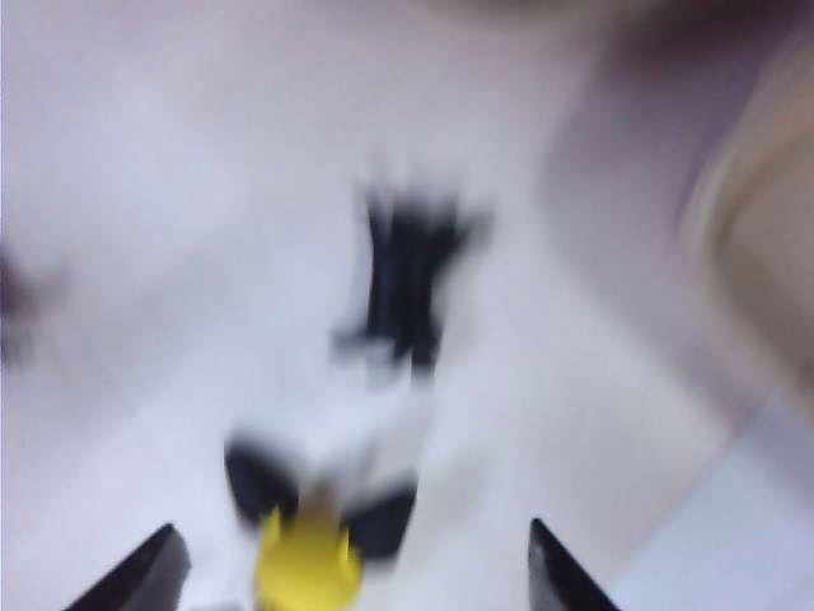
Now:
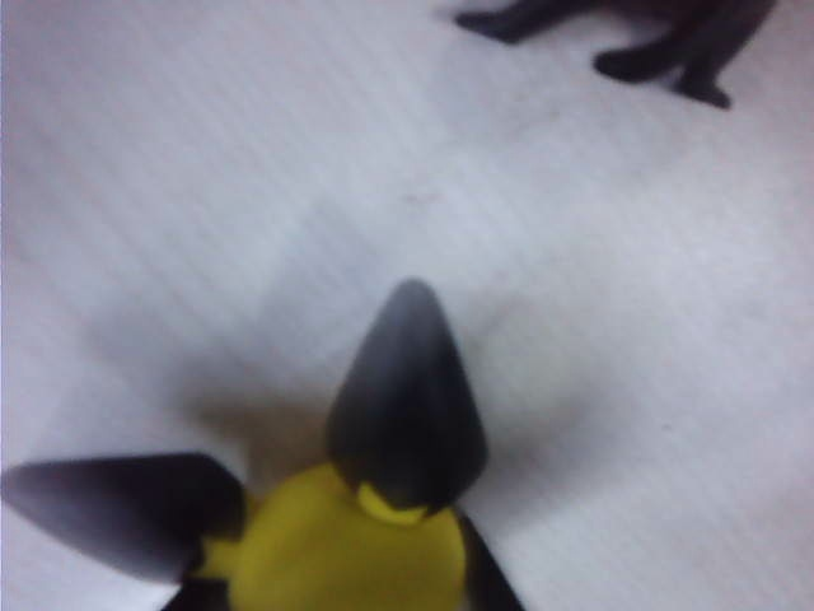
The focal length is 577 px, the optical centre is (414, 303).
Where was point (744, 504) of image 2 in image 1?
[481, 556]
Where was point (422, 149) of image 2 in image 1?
[319, 380]
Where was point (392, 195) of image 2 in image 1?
[306, 398]
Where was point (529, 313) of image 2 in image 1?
[368, 452]
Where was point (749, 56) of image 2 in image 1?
[449, 349]
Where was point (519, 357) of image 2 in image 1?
[364, 473]
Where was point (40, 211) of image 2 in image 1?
[152, 402]
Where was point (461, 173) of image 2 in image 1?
[335, 390]
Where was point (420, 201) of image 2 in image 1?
[318, 401]
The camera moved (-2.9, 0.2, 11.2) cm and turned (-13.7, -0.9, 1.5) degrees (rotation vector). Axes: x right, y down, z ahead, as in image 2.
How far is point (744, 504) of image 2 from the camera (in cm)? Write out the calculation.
In image 1: (481, 556)
Lens distortion: small
Corrected for the turn = (481, 556) rotated by (13.7, 0.9, -1.5) degrees = (490, 403)
Parallax in x = 490 − 744 = -254 px
Pixels from centre = 490 − 414 = 76 px
Depth = (focal length × move right − pixels from centre × move ahead) ÷ parallax = (577 × (-2.9) − 76 × 11.2) ÷ (-254) = (-1673.3 − 851.2) ÷ (-254) = -2524.5 ÷ (-254) = 9.9 cm
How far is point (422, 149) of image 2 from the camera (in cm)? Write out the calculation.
In image 1: (319, 380)
Lens distortion: small
Corrected for the turn = (319, 380) rotated by (13.7, 0.9, -1.5) degrees = (329, 244)
Parallax in y = 244 − 149 = 95 px
Pixels from centre = 244 − 303 = -59 px
Depth = (focal length × move down − pixels from centre × move ahead) ÷ parallax = (577 × 0.2 − (-59) × 11.2) ÷ 95 = (115.4 − (-660.8)) ÷ 95 = 776.2 ÷ 95 = 8.2 cm
